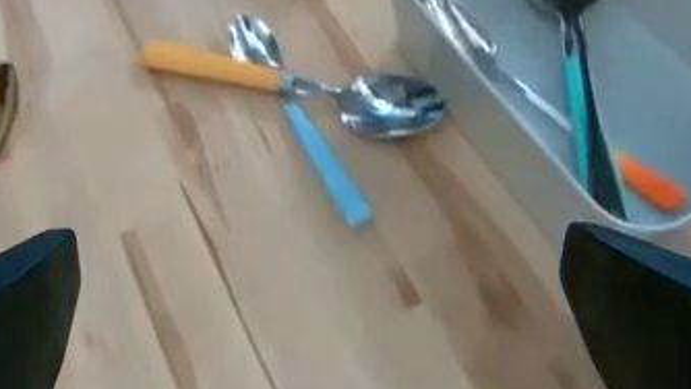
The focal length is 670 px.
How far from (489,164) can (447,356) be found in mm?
104

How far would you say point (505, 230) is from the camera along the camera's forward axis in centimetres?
36.2

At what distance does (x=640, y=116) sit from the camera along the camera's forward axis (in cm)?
37.8

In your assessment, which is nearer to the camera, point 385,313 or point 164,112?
point 385,313

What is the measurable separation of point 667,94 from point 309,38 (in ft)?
0.669

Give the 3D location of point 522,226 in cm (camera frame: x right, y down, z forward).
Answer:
(9.0, 1.6, 36.3)

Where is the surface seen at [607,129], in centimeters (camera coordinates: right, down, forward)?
(13.9, -3.6, 37.6)

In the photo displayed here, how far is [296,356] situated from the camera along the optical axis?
344mm

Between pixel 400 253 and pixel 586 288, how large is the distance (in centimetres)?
25.4

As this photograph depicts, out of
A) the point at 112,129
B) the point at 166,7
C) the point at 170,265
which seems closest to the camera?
the point at 170,265

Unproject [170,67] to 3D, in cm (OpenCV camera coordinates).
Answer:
(-10.9, -7.9, 40.5)

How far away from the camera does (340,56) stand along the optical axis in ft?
1.342

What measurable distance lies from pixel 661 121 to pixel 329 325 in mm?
207

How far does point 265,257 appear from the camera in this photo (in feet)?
1.195

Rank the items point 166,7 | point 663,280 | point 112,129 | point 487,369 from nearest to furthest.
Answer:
point 663,280 → point 487,369 → point 112,129 → point 166,7

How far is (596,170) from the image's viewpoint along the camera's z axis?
1.156ft

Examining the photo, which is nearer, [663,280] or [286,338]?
[663,280]

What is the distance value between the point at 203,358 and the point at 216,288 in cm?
3.7

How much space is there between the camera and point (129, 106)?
1.332 ft

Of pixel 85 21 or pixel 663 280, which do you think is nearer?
pixel 663 280

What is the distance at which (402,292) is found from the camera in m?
0.353

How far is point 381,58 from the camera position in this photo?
40.6 cm

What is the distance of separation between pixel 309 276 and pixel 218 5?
7.58 inches
